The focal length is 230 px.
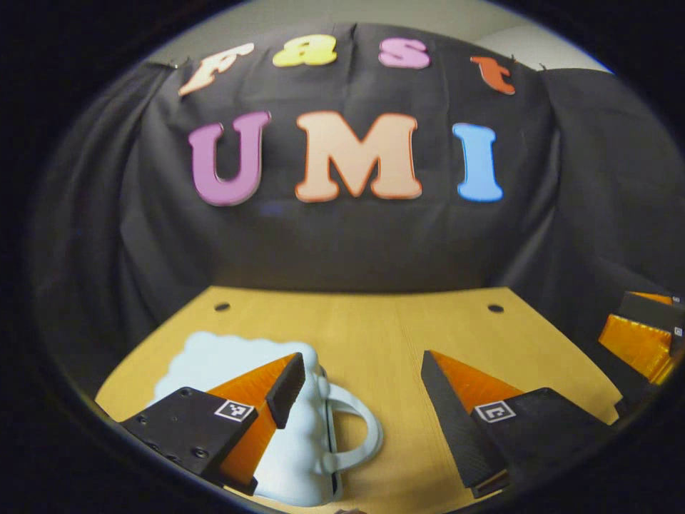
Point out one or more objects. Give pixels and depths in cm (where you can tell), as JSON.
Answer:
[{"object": "now-closed suitcase", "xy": [295, 457]}, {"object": "tabletop", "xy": [395, 335], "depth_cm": 46.3}]

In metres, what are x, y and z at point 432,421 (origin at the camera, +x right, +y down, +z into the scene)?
(0.125, 0.278, 0.234)

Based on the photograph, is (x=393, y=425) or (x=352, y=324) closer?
(x=393, y=425)

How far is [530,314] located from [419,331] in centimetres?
34.4

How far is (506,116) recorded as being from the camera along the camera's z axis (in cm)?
45.4

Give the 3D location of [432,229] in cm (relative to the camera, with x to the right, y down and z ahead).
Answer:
(24.5, -8.7, 58.9)

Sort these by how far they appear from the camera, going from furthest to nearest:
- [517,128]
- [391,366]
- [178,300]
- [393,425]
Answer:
1. [178,300]
2. [517,128]
3. [391,366]
4. [393,425]

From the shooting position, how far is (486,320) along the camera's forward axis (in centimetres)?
47.2

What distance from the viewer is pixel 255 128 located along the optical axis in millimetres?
488

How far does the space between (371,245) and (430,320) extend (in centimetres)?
27.3

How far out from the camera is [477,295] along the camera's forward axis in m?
0.60

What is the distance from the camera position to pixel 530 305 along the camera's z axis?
643 millimetres

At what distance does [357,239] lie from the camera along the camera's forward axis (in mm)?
607

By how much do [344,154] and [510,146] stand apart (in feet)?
1.73

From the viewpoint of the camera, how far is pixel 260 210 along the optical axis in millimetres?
582

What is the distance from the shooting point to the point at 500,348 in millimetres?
363

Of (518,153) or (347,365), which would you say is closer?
(347,365)

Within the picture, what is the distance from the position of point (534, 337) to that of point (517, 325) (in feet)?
0.20
